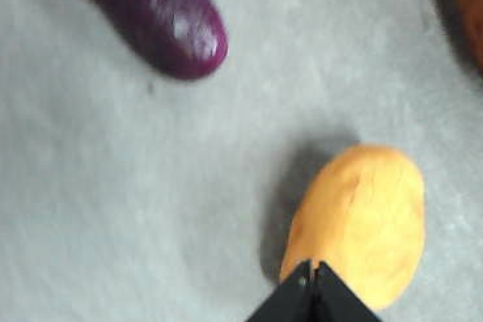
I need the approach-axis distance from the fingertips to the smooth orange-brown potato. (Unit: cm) 11.9 cm
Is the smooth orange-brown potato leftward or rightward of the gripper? Right
